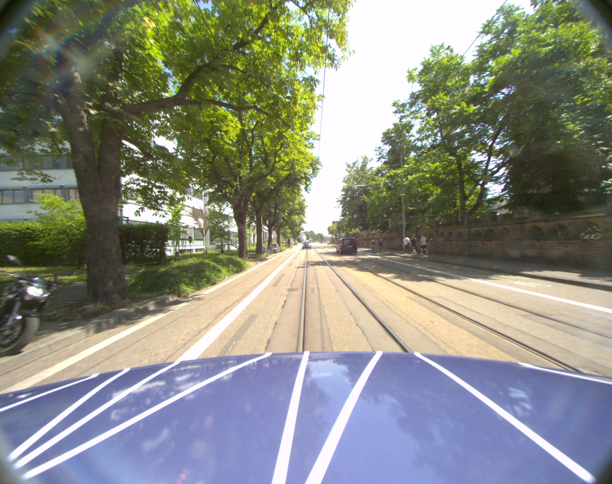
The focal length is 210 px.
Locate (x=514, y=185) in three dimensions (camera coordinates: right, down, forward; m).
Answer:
(14.59, -4.16, 15.11)

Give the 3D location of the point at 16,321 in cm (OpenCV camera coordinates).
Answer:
(-450, 119, 333)

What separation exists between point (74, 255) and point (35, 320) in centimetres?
1468

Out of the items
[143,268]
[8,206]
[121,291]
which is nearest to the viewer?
[121,291]

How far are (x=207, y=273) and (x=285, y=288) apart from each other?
3.77m

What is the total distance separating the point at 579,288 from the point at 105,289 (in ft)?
43.7

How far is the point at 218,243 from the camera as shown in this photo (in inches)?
1437

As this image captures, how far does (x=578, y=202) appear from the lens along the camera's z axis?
1511 cm

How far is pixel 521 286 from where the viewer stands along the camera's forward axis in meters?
7.40

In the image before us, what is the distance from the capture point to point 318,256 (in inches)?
950

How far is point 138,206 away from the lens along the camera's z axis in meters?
8.77

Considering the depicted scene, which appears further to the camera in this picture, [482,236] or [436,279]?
[482,236]

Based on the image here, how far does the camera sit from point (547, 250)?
9749 millimetres

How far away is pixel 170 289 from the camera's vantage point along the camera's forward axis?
699cm

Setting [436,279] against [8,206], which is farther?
[8,206]

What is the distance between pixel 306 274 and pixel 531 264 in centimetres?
1092

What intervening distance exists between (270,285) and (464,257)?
13791mm

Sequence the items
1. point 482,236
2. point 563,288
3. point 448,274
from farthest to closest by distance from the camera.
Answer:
point 482,236 → point 448,274 → point 563,288

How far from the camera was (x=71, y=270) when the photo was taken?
13306 mm

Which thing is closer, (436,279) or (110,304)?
(110,304)

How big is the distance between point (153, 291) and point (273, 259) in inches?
545

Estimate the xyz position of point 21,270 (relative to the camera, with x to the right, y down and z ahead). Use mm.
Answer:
(-17762, 1616, 13370)

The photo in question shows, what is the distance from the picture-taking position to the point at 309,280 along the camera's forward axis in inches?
360
